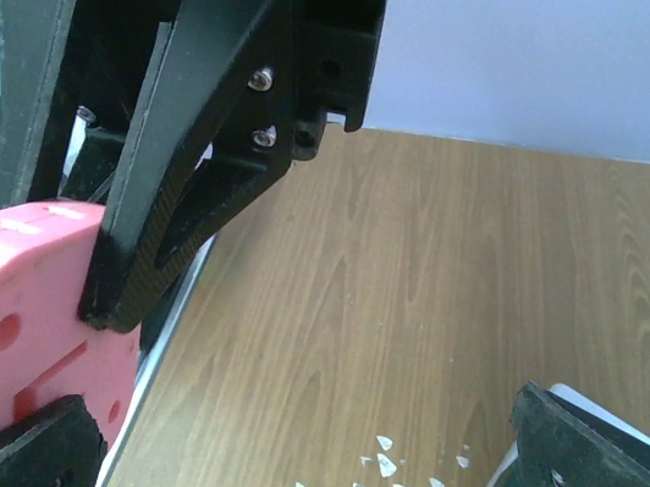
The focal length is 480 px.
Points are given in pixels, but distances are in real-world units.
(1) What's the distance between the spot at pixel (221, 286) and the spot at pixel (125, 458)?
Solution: 0.170 m.
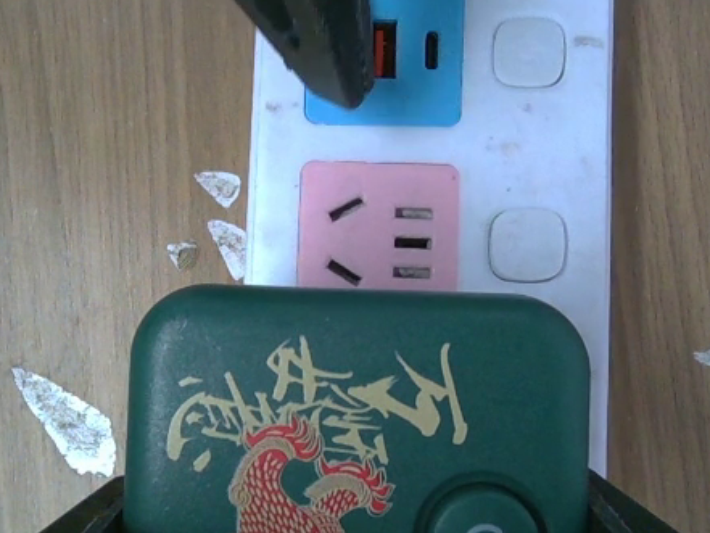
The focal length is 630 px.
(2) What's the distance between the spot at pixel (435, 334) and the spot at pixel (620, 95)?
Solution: 0.122 m.
